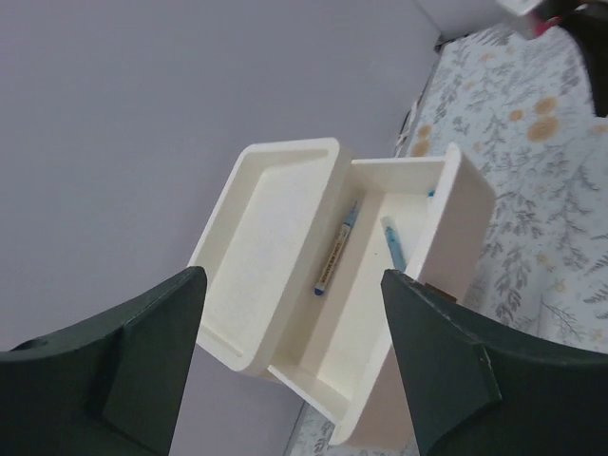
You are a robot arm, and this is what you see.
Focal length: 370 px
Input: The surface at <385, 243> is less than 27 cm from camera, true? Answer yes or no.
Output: no
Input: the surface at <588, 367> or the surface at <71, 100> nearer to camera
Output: the surface at <588, 367>
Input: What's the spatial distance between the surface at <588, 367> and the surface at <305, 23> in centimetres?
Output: 67.1 cm
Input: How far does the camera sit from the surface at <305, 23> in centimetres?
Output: 61.1 cm
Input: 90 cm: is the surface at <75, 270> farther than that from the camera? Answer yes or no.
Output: no
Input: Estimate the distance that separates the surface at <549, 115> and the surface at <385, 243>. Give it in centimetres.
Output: 32.2 cm
